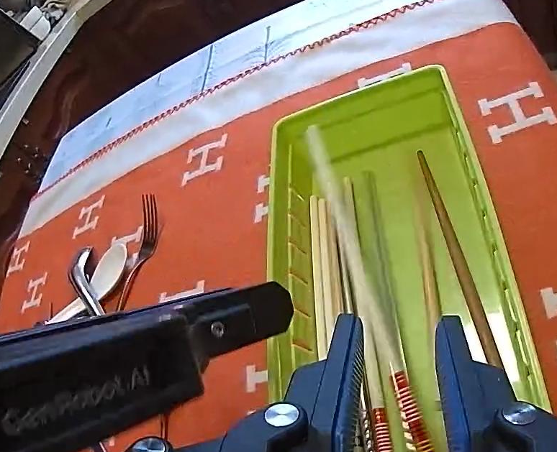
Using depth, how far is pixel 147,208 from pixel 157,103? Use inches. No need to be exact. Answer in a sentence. The estimated distance from pixel 157,103 to pixel 147,208 is 7 in.
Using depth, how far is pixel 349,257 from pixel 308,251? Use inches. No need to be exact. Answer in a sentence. The estimated distance from pixel 308,251 to pixel 349,257 is 1 in.
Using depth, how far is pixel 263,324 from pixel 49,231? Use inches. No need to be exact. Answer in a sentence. The estimated distance from pixel 49,231 to pixel 263,324 is 19 in.
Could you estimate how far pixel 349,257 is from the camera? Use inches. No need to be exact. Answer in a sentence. Along the camera's viewing axis, pixel 349,257 is 10 in out.
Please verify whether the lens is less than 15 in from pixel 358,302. yes
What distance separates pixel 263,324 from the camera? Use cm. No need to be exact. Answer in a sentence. Pixel 263,324 appears at a camera distance of 14 cm.
